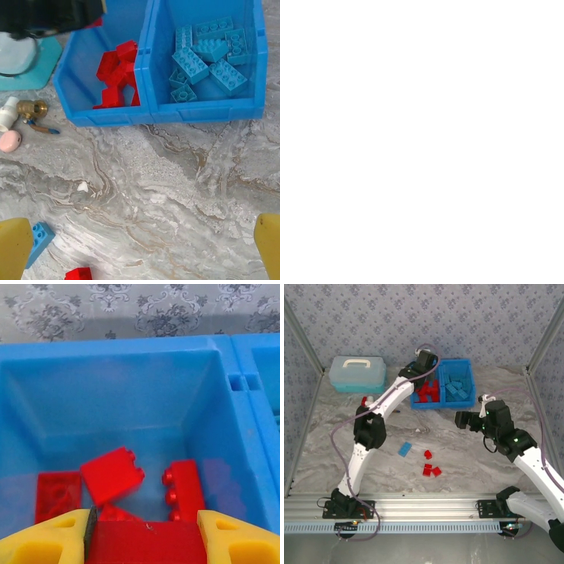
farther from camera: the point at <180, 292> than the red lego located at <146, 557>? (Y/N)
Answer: Y.
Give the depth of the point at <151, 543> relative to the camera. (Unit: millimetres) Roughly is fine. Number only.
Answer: 80
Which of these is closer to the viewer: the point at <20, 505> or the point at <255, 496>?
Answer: point at <255, 496>
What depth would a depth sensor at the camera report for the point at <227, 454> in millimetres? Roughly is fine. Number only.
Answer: 185
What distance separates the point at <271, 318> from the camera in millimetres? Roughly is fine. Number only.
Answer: 303
